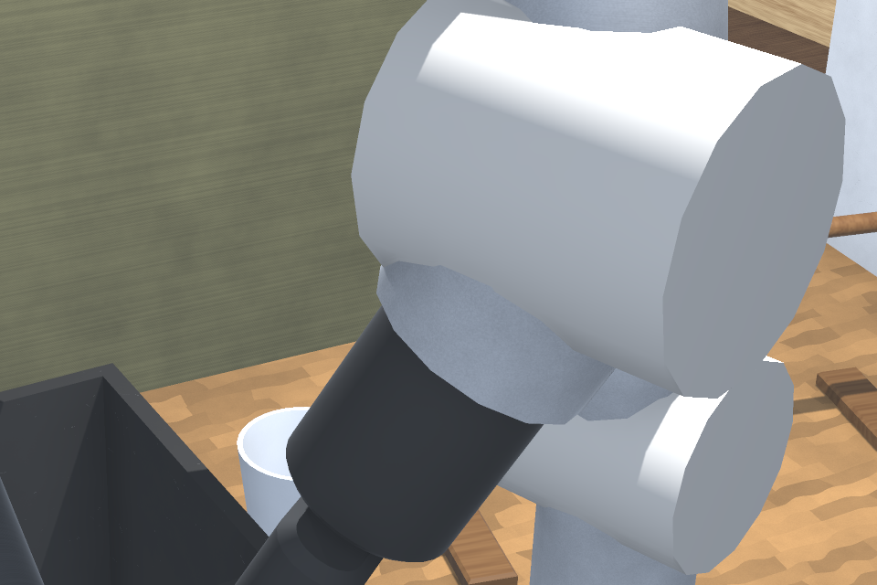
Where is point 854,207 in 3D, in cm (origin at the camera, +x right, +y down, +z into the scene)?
(31.2, -6.4, 152.7)

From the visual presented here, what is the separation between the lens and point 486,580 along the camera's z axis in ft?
3.784

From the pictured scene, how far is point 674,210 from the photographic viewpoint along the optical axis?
1.878 feet

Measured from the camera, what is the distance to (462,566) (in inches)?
45.75

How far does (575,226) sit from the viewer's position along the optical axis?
59.2 centimetres

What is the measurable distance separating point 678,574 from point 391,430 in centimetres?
34.9

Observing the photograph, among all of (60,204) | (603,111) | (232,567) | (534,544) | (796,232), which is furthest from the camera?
(60,204)

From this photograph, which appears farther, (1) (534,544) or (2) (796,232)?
(1) (534,544)

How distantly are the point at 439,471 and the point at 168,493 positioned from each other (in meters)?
0.345

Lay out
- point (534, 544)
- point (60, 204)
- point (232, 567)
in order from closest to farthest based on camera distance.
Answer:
point (232, 567), point (534, 544), point (60, 204)

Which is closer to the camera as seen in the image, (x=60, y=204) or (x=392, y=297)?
(x=392, y=297)

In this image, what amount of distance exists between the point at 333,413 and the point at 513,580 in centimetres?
50.5

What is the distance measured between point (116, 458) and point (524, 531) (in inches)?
11.30

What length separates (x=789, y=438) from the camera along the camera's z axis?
51.91 inches

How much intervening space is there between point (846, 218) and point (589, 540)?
0.347 meters

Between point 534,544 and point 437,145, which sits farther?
point 534,544

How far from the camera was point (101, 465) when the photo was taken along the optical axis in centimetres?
104.8

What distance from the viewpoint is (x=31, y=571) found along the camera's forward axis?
924 millimetres

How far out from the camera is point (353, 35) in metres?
1.594

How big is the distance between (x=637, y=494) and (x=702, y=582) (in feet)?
0.945

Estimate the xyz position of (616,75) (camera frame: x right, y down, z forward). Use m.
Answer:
(0.052, -0.064, 0.599)

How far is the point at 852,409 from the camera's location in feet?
4.372

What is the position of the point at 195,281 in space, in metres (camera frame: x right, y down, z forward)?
(-0.194, -0.008, 1.625)
